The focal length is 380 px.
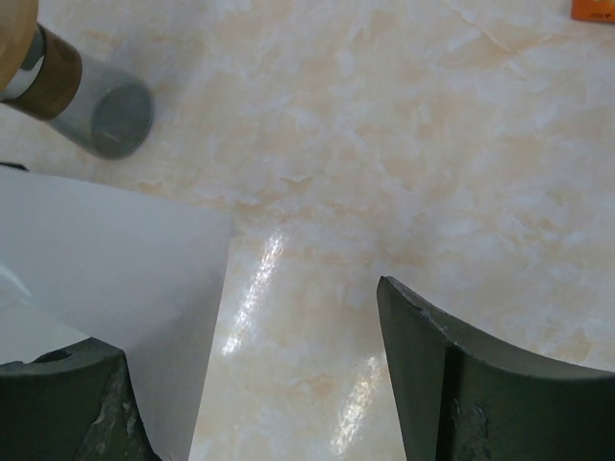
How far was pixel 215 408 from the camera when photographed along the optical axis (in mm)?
294

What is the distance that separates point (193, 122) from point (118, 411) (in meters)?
0.322

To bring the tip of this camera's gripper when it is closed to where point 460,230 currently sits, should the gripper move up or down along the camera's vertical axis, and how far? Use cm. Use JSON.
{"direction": "up", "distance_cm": 2.3}

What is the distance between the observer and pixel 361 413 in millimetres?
256

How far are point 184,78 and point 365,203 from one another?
22.3 centimetres

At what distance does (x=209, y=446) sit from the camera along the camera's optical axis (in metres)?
0.290

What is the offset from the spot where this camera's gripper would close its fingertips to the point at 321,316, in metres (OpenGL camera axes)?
(0.014, -0.041, -0.128)

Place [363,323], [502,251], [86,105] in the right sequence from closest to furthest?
[502,251] < [363,323] < [86,105]

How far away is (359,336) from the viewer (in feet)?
0.870

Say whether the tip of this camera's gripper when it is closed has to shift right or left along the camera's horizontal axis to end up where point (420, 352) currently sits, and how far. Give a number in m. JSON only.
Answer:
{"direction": "right", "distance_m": 0.033}

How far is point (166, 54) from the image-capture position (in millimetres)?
378

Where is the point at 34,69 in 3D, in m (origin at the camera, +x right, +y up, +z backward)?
(-0.201, 0.120, -0.273)

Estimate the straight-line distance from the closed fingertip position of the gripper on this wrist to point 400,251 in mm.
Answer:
136

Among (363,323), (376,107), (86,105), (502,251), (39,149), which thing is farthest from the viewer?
(39,149)

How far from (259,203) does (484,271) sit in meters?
0.176

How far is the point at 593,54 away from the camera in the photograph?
0.798 ft

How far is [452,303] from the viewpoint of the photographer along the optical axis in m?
0.248

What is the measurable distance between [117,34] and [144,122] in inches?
5.06

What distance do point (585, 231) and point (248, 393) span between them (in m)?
0.255

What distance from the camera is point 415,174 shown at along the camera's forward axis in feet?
0.888

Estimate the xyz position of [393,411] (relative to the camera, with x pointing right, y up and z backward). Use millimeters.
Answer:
(57, -118, -249)

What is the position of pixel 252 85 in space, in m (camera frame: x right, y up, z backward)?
(-0.049, 0.132, -0.334)

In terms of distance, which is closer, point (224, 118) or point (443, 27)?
point (443, 27)

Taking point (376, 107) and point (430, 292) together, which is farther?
point (376, 107)

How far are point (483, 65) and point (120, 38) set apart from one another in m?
0.371

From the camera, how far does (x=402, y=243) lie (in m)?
0.266

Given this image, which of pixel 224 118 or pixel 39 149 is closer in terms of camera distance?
pixel 224 118
